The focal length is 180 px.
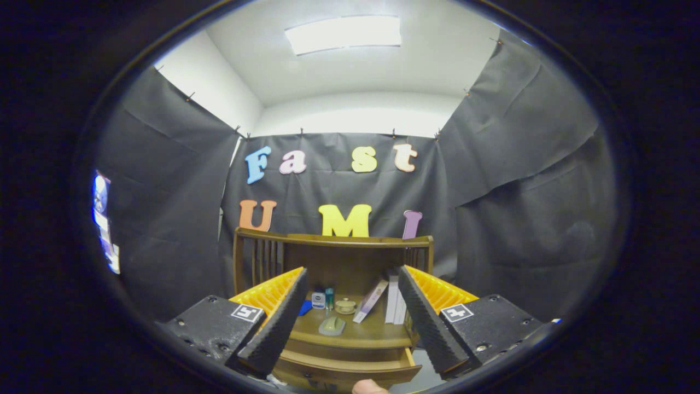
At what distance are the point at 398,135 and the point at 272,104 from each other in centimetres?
235.8

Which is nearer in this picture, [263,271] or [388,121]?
[263,271]

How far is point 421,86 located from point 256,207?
8.873ft

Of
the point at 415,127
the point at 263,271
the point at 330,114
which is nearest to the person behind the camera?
the point at 263,271

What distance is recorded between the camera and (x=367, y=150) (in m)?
1.327

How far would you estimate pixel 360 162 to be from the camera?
4.202ft

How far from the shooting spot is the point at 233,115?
1657 millimetres

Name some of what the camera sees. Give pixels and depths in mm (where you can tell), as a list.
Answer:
- small round cream jar (345, 306): 583 mm
- small white box (318, 300): 630 mm
- drawer (350, 366)
- slim book (370, 301): 514 mm
- brown wooden cabinet (333, 257): 716 mm
- countertop (372, 331)

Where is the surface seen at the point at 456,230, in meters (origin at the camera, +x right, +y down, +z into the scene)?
(0.652, 0.230, 0.974)

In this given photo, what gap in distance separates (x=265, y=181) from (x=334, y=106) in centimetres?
160.2

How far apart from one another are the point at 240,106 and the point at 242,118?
0.719 ft

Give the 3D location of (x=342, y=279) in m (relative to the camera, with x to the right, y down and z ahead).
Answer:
(-0.054, 0.400, 0.687)

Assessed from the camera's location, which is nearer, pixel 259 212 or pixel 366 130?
pixel 259 212

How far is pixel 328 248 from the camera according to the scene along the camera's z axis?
2.394 ft

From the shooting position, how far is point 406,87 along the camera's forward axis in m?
1.988

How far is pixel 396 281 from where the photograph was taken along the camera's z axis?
521 millimetres

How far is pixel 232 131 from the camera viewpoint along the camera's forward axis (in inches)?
47.77

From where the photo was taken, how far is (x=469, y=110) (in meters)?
0.804
